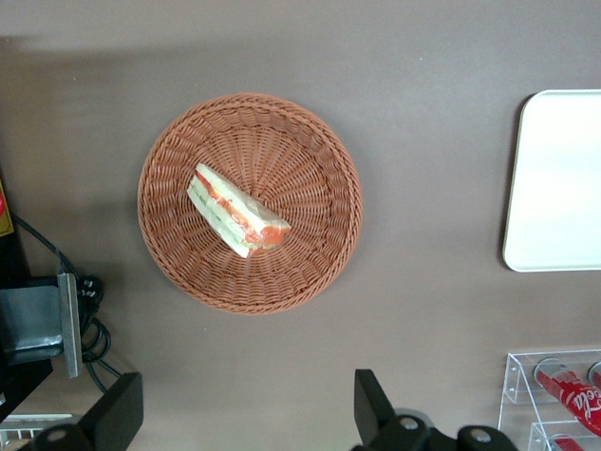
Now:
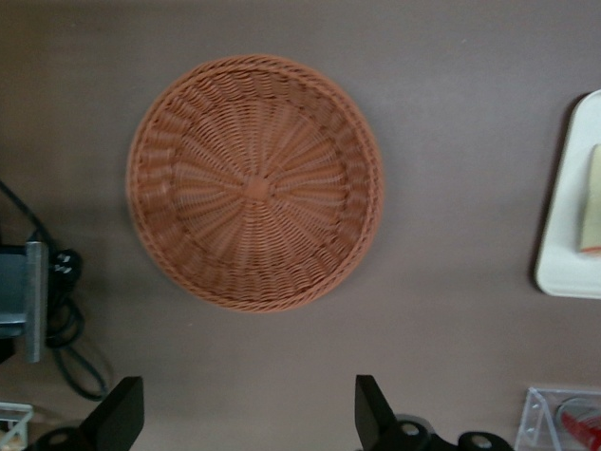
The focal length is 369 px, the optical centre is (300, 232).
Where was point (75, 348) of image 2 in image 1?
[106, 361]
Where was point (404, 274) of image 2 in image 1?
[389, 267]
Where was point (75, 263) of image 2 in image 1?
[98, 287]
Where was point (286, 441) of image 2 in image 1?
[300, 422]
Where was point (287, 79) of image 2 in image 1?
[268, 111]
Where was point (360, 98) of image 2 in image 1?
[334, 117]
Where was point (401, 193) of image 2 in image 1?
[379, 196]
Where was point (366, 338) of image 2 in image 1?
[361, 325]
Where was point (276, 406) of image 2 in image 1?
[288, 393]
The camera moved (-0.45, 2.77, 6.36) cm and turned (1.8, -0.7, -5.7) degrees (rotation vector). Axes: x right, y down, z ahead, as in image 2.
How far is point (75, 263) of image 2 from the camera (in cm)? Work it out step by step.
In image 1: (98, 287)
Lens distortion: small
Without the rotation = (98, 287) rotated by (-1.8, 0.7, 5.7) degrees = (98, 278)
Shift in x = 98 - 75 = 23 px
Pixels from centre = 98 - 300 = -202 px
Depth = (focal length * move right - pixels from centre * move ahead) / shift = (369 * (-0.45) - (-202) * 6.36) / 23 = (-166.05 - (-1284.72)) / 23 = 1118.67 / 23 = 48.6 cm
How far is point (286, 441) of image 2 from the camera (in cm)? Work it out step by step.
In image 1: (300, 422)
Lens distortion: small
Without the rotation = (300, 422) rotated by (-1.8, 0.7, 5.7) degrees = (285, 436)
Shift in y = 436 - 441 = -5 px, too small to triangulate
Estimated depth: about 55.8 cm
